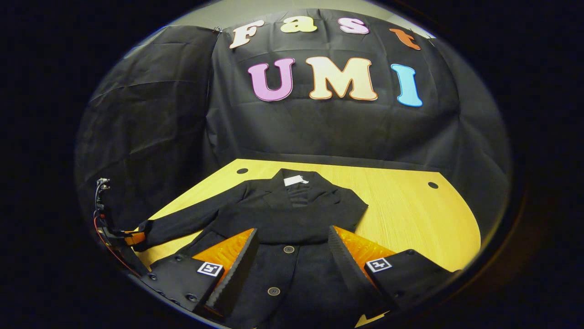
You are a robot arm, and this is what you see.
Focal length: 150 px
Input: If you stretched a string from point (186, 158) straight to point (244, 101), how long would it be? Roughly is fine.
Output: About 560 millimetres.
Input: Give the 3D distance separating point (332, 219) and the table located at (410, 210). Roughly is fine.
Output: Estimated: 256 millimetres.
Input: Between the coat located at (292, 214) and point (402, 254), what's the distance? Roughly is fine.
Output: Approximately 304 millimetres.
Input: Which one is more distant from the lens: the table located at (410, 210) or point (302, 82)?
Output: Looks like point (302, 82).
Input: the depth at the coat located at (292, 214)? Roughly is fine.
Output: The depth is 360 millimetres.
Input: Work out how far point (296, 277) is from point (302, 82). Roughly is fine.
Output: Estimated: 913 millimetres.
Input: What is the distance between the camera and point (244, 101)? Roughly is fine.
Output: Estimated at 817 millimetres.
Input: Tell me which of point (186, 158) and point (402, 254) is more distant from the lens.
Output: It's point (186, 158).
